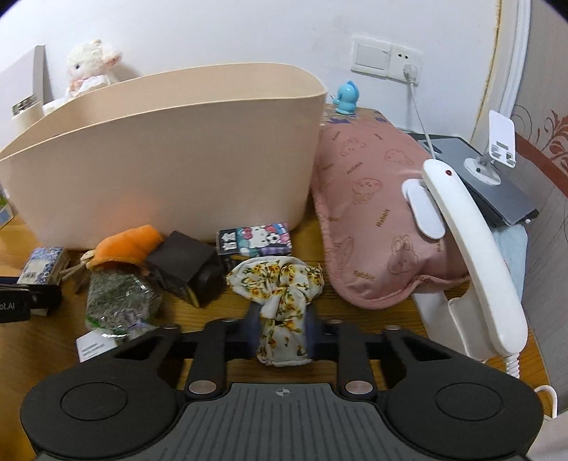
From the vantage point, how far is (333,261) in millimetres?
173

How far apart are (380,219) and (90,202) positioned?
0.203 m

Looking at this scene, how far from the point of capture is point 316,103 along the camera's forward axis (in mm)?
141

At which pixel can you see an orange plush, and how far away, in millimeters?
[127,244], 155 millimeters

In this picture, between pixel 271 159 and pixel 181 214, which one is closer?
pixel 271 159

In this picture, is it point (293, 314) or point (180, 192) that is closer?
point (293, 314)

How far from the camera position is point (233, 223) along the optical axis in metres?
0.192

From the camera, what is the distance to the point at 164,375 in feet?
0.215

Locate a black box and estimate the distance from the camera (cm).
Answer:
(184, 265), 16.0 cm

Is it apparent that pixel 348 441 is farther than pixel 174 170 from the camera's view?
No

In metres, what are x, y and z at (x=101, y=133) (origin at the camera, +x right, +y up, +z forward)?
(-0.106, 0.068, 0.118)

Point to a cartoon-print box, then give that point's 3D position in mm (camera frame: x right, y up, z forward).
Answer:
(253, 240), at (-21, 7, 188)

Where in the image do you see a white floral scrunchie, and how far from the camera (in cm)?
(280, 283), 14.5 cm

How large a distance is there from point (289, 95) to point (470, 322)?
0.279m

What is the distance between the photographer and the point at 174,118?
0.407ft

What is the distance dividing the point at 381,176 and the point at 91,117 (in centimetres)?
36.3

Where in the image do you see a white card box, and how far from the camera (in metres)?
[94, 346], 0.130 metres

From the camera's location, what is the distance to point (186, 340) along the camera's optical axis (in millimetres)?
84

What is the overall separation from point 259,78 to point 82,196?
241 mm

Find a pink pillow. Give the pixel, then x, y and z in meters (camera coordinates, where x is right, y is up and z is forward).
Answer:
[372, 212], at (0.059, 0.024, 0.167)

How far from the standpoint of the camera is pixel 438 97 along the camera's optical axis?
0.508m

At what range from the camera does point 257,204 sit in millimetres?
182

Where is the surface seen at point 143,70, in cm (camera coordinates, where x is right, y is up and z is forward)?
(-32.2, 41.8, 44.9)
